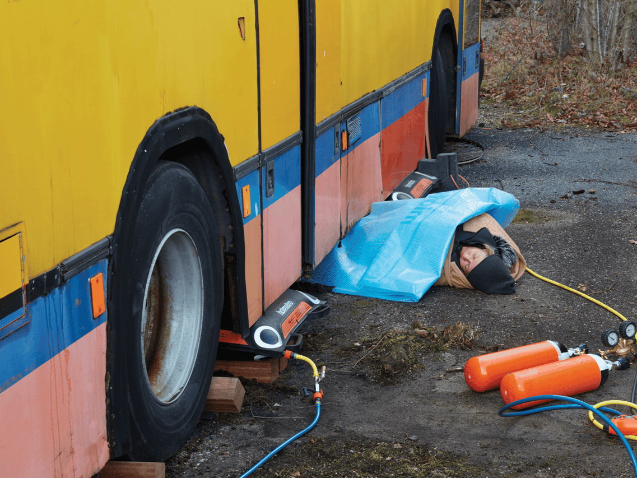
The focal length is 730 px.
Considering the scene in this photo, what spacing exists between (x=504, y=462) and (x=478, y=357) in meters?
0.69

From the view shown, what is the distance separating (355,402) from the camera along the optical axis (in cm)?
359

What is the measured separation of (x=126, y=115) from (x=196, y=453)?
154 centimetres

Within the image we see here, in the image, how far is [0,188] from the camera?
1781 mm

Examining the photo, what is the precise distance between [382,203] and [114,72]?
3.74 m

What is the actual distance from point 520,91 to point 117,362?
40.0ft

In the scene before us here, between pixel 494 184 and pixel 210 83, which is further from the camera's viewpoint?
pixel 494 184

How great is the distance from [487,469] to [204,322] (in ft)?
4.38

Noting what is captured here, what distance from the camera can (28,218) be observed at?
74.6 inches

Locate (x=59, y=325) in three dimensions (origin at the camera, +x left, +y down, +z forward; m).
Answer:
(0.74, 0.25, 2.08)

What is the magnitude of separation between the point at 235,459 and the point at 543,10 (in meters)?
16.4

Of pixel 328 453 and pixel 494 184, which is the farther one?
pixel 494 184

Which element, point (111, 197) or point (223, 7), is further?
point (223, 7)

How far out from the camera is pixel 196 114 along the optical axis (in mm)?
2793

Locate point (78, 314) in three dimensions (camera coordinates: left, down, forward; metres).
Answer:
(0.72, 0.23, 2.18)

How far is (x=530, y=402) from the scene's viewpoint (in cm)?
336

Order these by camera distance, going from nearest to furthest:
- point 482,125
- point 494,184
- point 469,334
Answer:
point 469,334, point 494,184, point 482,125

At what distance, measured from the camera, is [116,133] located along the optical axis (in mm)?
2294

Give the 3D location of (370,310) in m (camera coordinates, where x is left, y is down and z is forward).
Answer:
(-0.34, 0.47, 4.77)

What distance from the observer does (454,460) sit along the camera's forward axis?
3021 mm

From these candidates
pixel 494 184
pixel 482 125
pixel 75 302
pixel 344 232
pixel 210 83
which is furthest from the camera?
pixel 482 125

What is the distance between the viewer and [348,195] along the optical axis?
522cm

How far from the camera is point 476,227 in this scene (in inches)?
203
